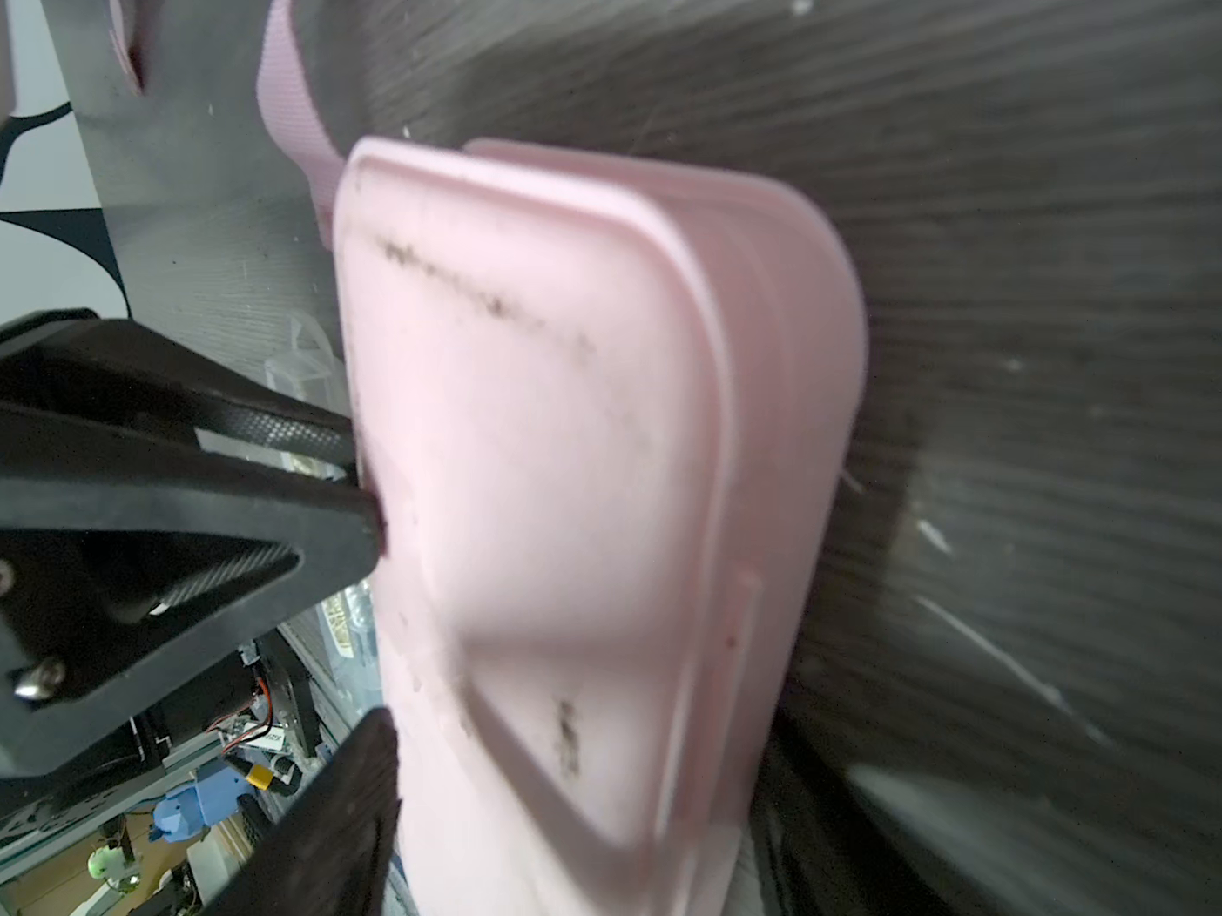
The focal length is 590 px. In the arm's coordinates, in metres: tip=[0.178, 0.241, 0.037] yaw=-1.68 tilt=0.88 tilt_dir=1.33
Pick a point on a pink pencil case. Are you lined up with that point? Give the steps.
Pink pencil case: at (608, 325)
Spot straight below the gripper: (570, 734)
Error right in the image ~ 0.013 m
Error up in the image ~ 0.067 m
Image right, in the arm's axes = (cos(yaw), sin(yaw)) = (cos(-1.68), sin(-1.68)) = (-0.109, -0.994)
Image up, in the arm's axes = (-sin(yaw), cos(yaw)) = (0.994, -0.109)
Move = error right * image right + error up * image up = 0.013 * (-0.109, -0.994) + 0.067 * (0.994, -0.109) = (0.065, -0.020) m
Target = tip + move = (0.178, 0.241) + (0.065, -0.020) = (0.243, 0.221) m
Length of the move = sqrt(0.065**2 + (-0.020)**2) = 0.068 m
Lined up (within 0.02 m)? 0.068 >= 0.02, so no
